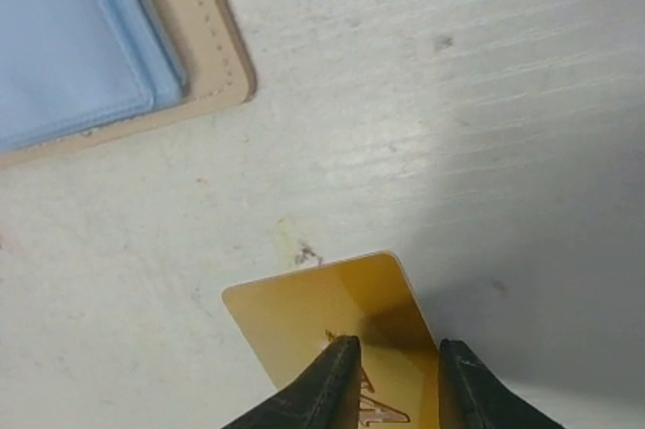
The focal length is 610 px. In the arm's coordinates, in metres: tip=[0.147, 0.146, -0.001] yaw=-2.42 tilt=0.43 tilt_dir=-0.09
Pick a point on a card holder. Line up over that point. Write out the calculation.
Card holder: pixel (44, 45)
Spot straight below the gripper: (402, 341)
Error right in the picture ≈ -0.077 m
Error up in the picture ≈ 0.067 m
Picture right, in the arm's axes = (cos(yaw), sin(yaw)) = (cos(-2.42), sin(-2.42)) = (-0.751, -0.661)
Picture up, in the arm's axes = (-sin(yaw), cos(yaw)) = (0.661, -0.751)
Move = error right * picture right + error up * picture up = -0.077 * (-0.751, -0.661) + 0.067 * (0.661, -0.751) = (0.102, 0.001) m
New position = tip + move = (0.147, 0.146) + (0.102, 0.001) = (0.249, 0.147) m
Distance to move = sqrt(0.102^2 + 0.001^2) = 0.102 m
Lined up to begin with (within 0.02 m)? 0.102 >= 0.02, so no
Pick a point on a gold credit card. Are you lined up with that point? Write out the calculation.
Gold credit card: pixel (287, 316)
Spot straight below the gripper: (402, 341)
Error right in the picture ≈ -0.032 m
Error up in the picture ≈ 0.000 m
Picture right, in the arm's axes = (cos(yaw), sin(yaw)) = (cos(-2.42), sin(-2.42)) = (-0.751, -0.661)
Picture up, in the arm's axes = (-sin(yaw), cos(yaw)) = (0.661, -0.751)
Move = error right * picture right + error up * picture up = -0.032 * (-0.751, -0.661) + 0.000 * (0.661, -0.751) = (0.024, 0.021) m
New position = tip + move = (0.147, 0.146) + (0.024, 0.021) = (0.171, 0.167) m
Distance to move = sqrt(0.024^2 + 0.021^2) = 0.032 m
Lined up (within 0.02 m)? 0.032 >= 0.02, so no
